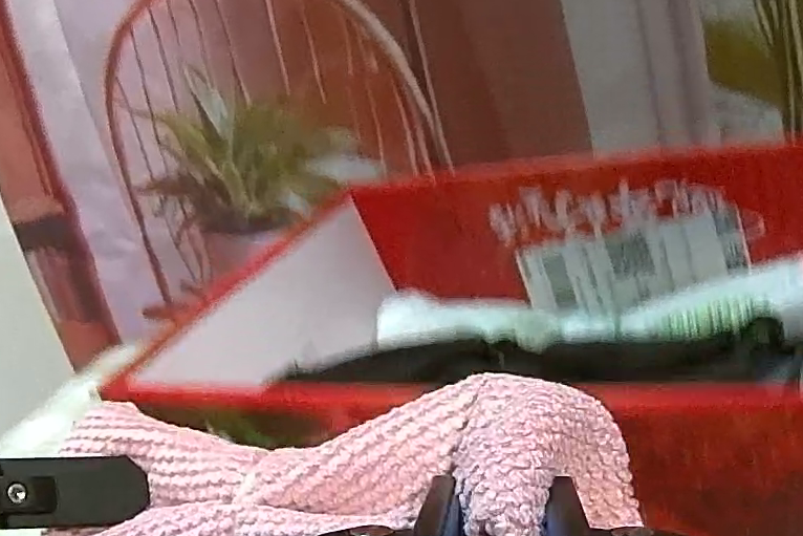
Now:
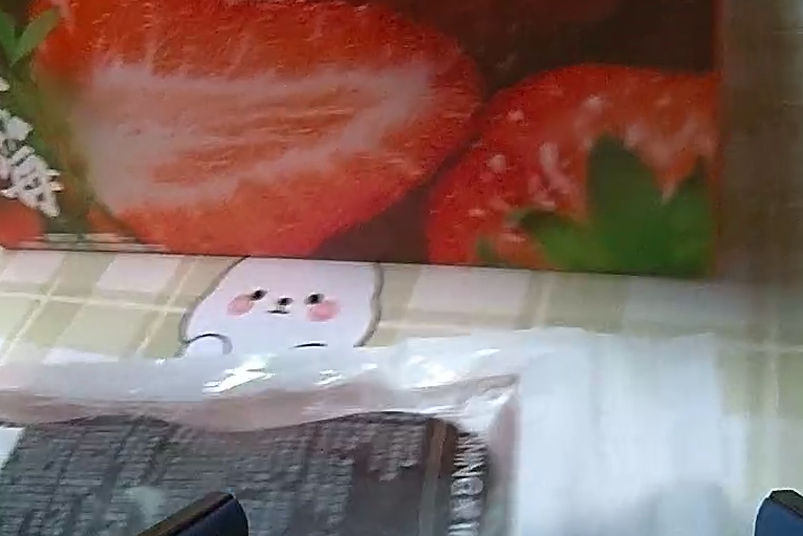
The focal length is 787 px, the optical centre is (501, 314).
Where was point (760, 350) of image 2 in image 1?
out of view
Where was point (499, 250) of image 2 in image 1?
out of view
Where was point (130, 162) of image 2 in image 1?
out of view
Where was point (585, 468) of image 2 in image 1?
out of view
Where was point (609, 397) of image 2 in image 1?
out of view
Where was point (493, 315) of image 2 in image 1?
out of view
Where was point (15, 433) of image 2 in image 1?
out of view
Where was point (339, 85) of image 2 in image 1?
out of view
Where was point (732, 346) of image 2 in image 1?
out of view
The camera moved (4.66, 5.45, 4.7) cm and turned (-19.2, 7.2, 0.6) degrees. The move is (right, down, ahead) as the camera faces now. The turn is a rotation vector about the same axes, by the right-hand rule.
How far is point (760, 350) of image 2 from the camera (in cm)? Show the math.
In image 1: out of view, so can't triangulate
Depth by eye ~ 20.2 cm
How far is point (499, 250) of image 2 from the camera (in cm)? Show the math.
In image 1: out of view, so can't triangulate
Depth by eye ~ 23.2 cm
